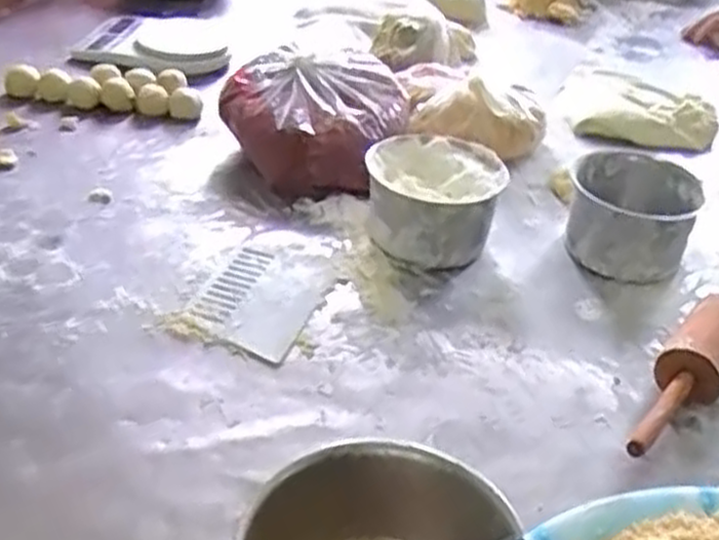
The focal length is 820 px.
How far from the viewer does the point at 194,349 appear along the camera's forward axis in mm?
756

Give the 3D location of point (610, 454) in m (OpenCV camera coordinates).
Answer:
(0.210, 0.154, 0.674)

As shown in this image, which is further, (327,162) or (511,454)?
(327,162)

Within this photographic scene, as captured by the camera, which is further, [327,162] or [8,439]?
[327,162]

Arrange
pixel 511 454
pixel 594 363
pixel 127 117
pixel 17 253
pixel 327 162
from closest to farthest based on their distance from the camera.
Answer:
pixel 511 454, pixel 594 363, pixel 17 253, pixel 327 162, pixel 127 117

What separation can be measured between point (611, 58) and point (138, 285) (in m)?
0.971

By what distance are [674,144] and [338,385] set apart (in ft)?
2.191

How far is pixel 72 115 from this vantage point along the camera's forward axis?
3.535ft

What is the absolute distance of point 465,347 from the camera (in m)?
0.773

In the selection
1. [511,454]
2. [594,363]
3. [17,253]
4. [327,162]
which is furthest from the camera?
[327,162]

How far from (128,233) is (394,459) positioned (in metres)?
0.452

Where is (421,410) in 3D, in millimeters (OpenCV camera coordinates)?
(53, 119, 698)

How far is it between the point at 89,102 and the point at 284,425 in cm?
59.8

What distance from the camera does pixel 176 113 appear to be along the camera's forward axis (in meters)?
1.085

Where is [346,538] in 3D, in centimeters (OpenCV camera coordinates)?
(-0.9, 18.8, 57.6)

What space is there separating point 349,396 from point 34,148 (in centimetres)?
55.9

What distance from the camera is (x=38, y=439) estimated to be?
26.27 inches

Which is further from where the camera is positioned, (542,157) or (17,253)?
(542,157)

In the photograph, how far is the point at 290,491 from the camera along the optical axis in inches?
22.28

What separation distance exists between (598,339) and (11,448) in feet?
1.752

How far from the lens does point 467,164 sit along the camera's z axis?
2.956ft

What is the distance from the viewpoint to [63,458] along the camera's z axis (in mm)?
653

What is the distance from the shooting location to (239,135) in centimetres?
98.4
